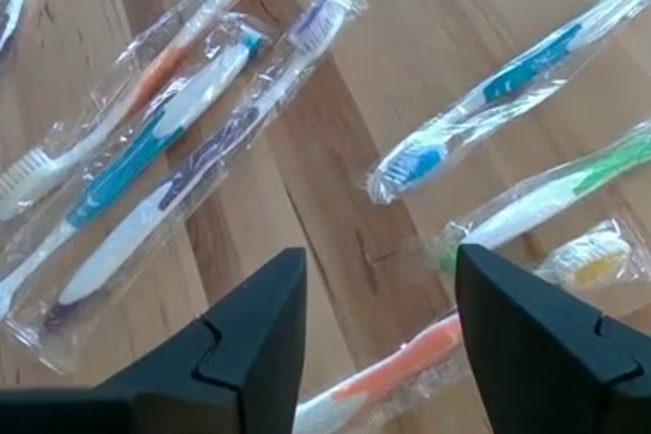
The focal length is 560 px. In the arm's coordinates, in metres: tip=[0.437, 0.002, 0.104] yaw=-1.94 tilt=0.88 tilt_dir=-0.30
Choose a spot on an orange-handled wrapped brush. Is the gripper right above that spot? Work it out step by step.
Orange-handled wrapped brush: at (377, 367)
Going straight down, the gripper lands at: (389, 365)
Gap right in the image ≈ -0.004 m
Gap up in the image ≈ -0.001 m
Image right, in the arm's axes = (cos(yaw), sin(yaw)) = (cos(-1.94), sin(-1.94)) = (-0.361, -0.933)
Image up, in the arm's axes = (-sin(yaw), cos(yaw)) = (0.933, -0.361)
Move = gap right × image right + gap up × image up = -0.004 × (-0.361, -0.933) + (-0.001) × (0.933, -0.361) = (0.001, 0.004) m
Goal = tip + move = (0.437, 0.002) + (0.001, 0.004) = (0.438, 0.006) m
Distance to move = √(0.001² + 0.004²) = 0.004 m
Lined up (within 0.02 m)? 0.004 < 0.02, so yes
